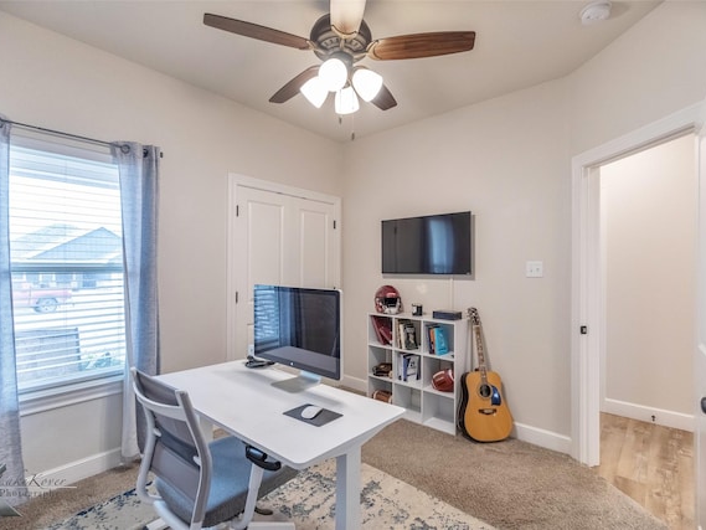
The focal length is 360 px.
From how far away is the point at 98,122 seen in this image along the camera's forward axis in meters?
2.19

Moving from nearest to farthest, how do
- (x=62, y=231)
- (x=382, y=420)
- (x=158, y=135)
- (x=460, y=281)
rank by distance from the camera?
(x=382, y=420), (x=62, y=231), (x=158, y=135), (x=460, y=281)

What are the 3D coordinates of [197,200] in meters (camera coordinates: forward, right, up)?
(2.69, -1.17, 0.49)

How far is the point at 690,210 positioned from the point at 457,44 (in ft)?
8.64

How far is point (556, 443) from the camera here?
8.45 feet

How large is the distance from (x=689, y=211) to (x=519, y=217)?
1439mm

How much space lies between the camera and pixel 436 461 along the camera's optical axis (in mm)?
2426

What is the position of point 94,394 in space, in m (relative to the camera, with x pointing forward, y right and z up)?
(2.18, -1.60, -0.80)

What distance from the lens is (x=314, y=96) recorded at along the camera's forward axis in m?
1.85

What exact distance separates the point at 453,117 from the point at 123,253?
2.73m

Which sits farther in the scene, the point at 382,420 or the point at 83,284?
the point at 83,284

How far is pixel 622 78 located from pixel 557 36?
1.41 feet

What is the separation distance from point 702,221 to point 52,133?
3205mm

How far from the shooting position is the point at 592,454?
240cm

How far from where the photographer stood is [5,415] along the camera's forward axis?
5.84 feet

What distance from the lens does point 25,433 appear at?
1.93m

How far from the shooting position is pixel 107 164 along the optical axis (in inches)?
87.6

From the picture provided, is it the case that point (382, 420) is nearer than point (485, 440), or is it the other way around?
point (382, 420)

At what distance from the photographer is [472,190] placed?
302 cm

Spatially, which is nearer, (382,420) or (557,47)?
(382,420)

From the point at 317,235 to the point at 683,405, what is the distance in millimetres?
3411

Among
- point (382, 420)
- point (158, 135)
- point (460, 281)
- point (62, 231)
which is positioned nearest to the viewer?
point (382, 420)

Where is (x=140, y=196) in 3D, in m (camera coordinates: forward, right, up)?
(2.27, -1.36, 0.44)
